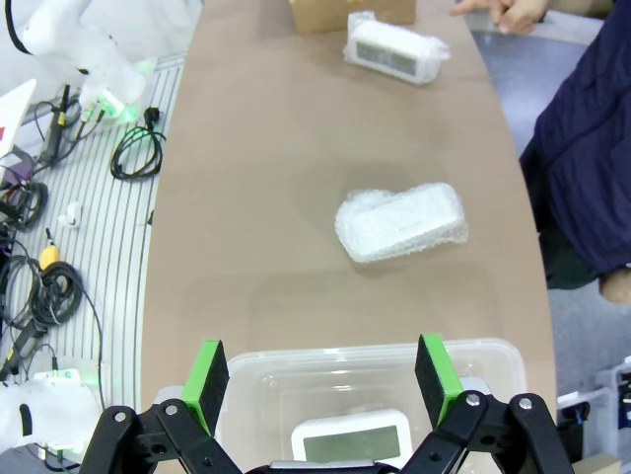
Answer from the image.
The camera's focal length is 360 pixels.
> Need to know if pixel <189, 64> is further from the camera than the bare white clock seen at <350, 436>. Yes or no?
yes
